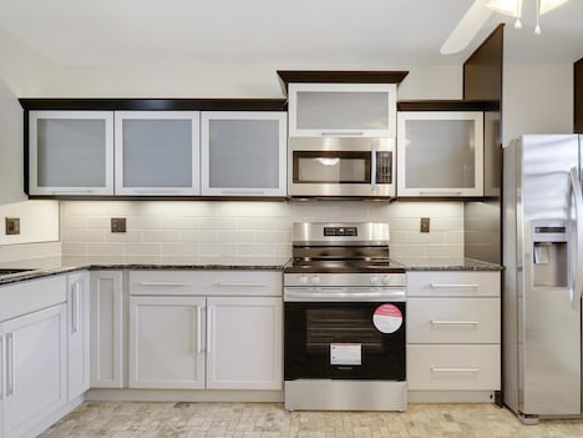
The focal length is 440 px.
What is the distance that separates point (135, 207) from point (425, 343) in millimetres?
2335

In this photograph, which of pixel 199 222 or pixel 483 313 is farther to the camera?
pixel 199 222

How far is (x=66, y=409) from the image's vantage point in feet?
8.84

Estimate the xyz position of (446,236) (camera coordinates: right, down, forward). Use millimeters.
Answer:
(1193, 135, 3323)

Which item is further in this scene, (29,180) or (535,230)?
(29,180)

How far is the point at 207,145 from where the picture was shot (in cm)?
312

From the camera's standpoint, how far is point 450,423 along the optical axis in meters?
2.47

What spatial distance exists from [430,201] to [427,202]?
0.10m

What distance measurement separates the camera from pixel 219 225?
11.2ft

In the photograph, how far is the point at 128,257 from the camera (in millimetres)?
3440

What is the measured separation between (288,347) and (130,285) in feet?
3.54

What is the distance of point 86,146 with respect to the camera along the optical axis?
125 inches

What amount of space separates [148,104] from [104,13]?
63 cm

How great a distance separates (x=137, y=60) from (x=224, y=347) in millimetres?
2194

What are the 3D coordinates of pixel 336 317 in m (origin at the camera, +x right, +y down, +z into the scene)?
(0.28, 0.60, 2.68)

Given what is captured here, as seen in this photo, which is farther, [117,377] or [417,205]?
[417,205]

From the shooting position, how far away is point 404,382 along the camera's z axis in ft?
8.63

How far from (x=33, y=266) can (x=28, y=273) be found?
0.45 metres

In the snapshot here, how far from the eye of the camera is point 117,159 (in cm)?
315

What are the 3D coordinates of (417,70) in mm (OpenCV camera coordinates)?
(972, -1133, 3353)

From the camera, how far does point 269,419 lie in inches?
101
